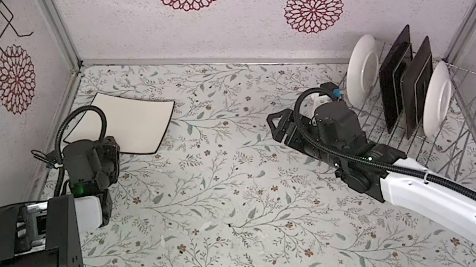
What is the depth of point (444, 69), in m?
1.022
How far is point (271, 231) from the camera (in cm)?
90.1
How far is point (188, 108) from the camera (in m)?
1.127
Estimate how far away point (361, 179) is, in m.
0.609
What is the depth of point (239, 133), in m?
1.074
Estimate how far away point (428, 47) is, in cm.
101.9
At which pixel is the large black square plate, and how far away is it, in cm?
(397, 57), 98.0 cm
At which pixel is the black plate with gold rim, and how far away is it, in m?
(414, 81), 0.932 m
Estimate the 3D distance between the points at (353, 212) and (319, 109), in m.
0.393
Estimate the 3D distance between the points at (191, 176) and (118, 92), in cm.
36.2
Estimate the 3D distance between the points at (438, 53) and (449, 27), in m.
0.104
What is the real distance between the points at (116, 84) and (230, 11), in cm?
40.0
